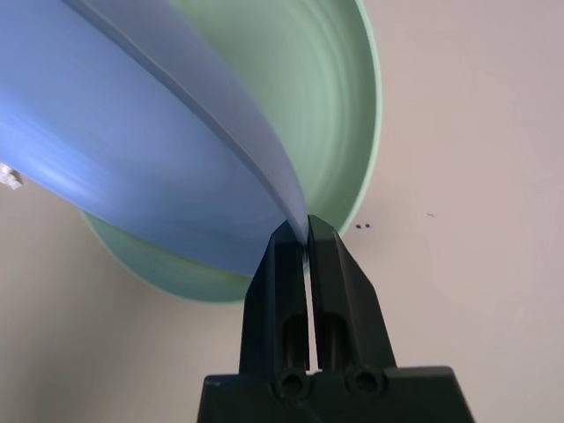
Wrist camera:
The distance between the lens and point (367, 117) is 7.3 inches.
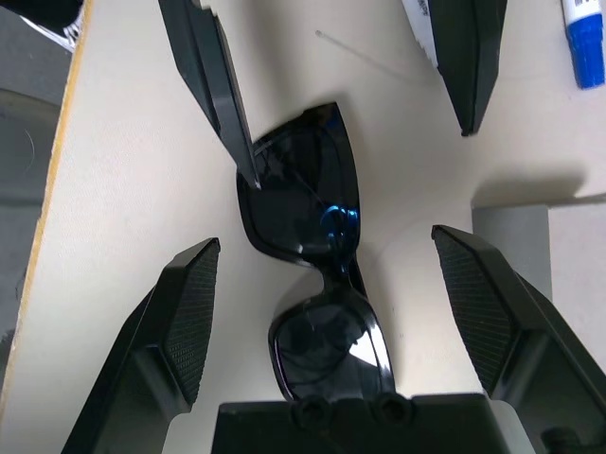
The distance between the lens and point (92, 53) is 6.1 inches.
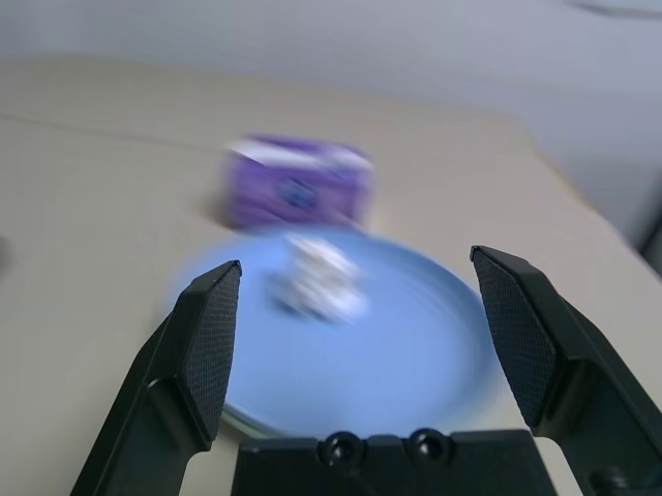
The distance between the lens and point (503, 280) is 4.2 inches.
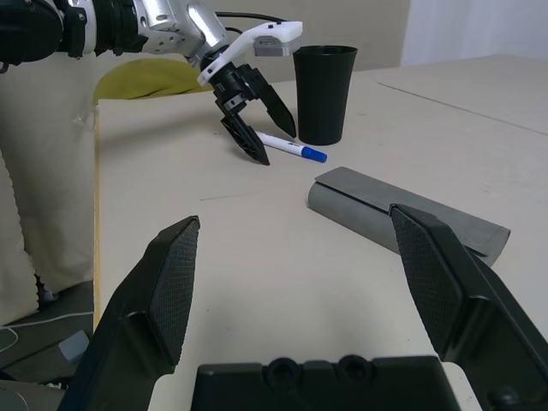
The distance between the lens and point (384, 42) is 51.1 inches.
